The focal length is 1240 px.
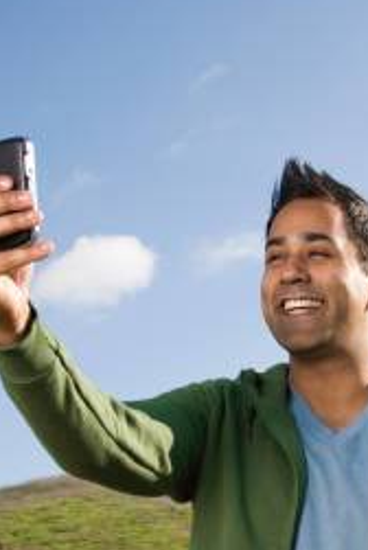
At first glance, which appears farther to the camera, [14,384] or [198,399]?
[198,399]

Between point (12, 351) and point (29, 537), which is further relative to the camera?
point (29, 537)

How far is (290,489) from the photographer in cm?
233

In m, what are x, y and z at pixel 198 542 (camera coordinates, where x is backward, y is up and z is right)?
(-2.43, -0.53, 0.03)

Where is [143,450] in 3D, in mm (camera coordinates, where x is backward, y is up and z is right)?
(-2230, -316, -74)

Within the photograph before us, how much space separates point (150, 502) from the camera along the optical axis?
42308 millimetres

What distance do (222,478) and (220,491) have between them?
3cm

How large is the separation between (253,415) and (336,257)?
1.19 ft

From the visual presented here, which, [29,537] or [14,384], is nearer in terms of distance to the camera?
[14,384]

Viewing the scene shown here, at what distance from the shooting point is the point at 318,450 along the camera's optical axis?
2.41 m

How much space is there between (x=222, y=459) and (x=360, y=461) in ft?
0.92

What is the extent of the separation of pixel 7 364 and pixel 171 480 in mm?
507

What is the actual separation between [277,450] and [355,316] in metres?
0.31

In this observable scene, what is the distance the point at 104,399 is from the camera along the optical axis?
217cm

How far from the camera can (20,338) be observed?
2.05 metres

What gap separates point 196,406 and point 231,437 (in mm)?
94

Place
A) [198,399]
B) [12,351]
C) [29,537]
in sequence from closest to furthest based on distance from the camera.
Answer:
[12,351], [198,399], [29,537]

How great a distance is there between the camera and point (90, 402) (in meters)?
2.13

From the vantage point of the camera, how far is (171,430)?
2.37 meters

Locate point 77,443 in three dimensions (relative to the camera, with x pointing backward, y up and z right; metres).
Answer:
(-2.13, -0.29, -0.18)

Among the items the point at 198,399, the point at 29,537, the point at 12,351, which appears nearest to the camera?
the point at 12,351

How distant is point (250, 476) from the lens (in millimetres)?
2402

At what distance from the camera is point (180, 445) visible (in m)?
2.40
